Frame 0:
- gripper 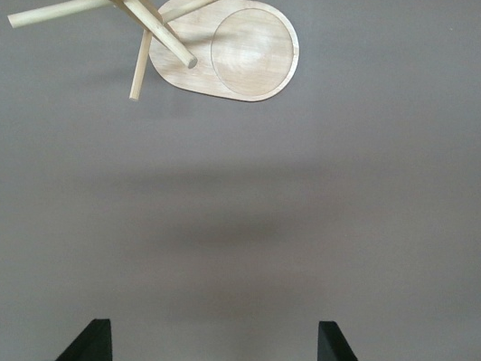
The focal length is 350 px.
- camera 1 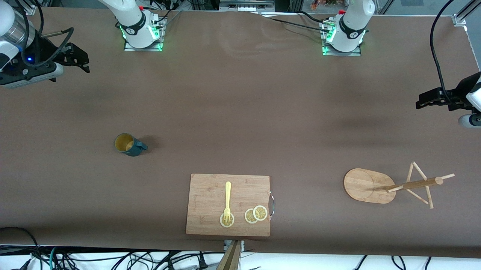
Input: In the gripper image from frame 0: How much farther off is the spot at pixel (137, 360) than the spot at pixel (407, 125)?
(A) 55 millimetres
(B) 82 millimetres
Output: (B)
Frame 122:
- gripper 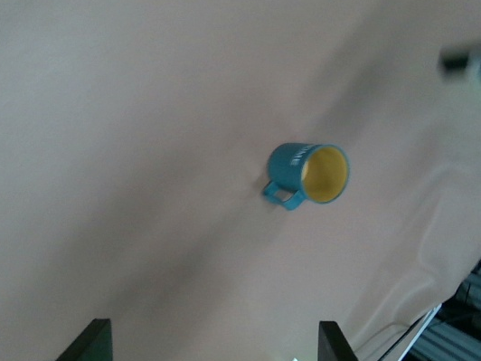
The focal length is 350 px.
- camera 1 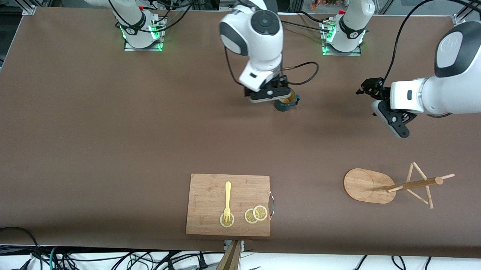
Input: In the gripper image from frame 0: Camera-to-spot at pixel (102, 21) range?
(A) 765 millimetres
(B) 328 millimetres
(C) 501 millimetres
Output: (C)
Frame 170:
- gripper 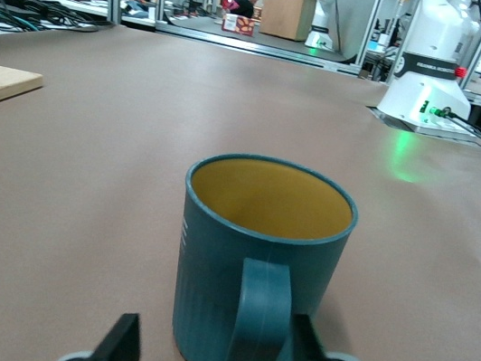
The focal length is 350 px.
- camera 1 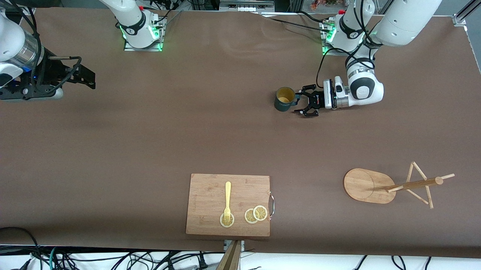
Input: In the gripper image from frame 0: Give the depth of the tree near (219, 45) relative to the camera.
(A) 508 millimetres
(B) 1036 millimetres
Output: (A)
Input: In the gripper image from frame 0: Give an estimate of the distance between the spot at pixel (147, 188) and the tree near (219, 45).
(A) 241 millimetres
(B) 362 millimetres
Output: (A)
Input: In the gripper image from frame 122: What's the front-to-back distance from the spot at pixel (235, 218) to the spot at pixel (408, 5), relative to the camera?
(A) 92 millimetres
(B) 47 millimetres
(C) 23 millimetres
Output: (A)
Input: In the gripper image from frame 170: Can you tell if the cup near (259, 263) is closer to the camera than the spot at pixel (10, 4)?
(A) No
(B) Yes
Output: (B)
